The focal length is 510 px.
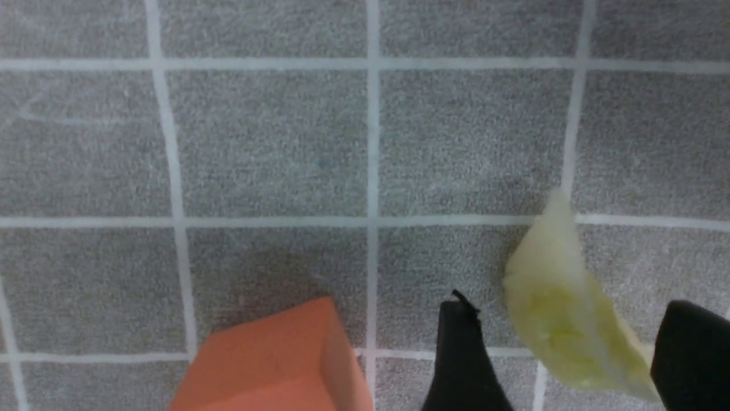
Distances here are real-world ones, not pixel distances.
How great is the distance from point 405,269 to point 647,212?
65 mm

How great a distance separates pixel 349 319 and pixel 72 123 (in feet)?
0.276

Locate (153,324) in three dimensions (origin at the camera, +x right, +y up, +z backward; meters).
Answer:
(-0.057, -0.030, -0.138)

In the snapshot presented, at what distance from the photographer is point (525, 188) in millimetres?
133

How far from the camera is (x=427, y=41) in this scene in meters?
0.122

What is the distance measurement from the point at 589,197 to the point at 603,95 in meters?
0.026

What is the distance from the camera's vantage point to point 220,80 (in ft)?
0.400

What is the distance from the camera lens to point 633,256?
5.49 inches

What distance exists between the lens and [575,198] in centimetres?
13.4

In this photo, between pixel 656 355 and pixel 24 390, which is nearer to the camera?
pixel 656 355

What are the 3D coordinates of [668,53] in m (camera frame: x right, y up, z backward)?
(0.073, 0.038, -0.125)

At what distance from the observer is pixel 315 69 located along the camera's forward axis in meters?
0.122

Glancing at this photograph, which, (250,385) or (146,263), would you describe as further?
(146,263)

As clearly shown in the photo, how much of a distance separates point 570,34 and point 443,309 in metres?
0.072

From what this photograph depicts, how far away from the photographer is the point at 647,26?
12.3 cm

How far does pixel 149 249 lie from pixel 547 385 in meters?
0.116

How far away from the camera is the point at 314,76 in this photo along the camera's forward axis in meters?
0.123

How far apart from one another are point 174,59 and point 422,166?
6.4 cm

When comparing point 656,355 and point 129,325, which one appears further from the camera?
point 129,325

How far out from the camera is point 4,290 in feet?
0.437

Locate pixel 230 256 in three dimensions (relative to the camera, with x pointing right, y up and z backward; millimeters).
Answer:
(-36, -11, -134)
